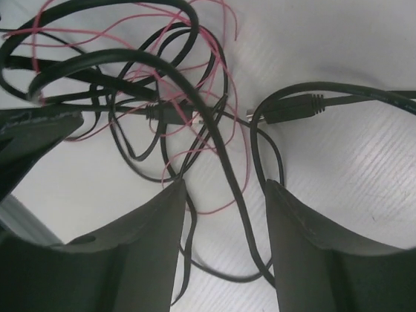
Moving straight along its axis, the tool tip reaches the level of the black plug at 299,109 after 0.067 m.
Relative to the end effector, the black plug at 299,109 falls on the right.
